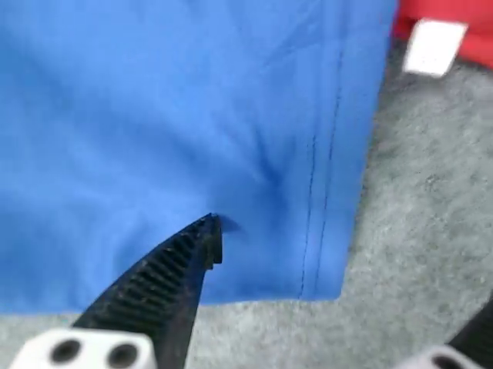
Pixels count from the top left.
the white square tag camera range: 11.1 centimeters
the white square tag width (real): 1.6 centimeters
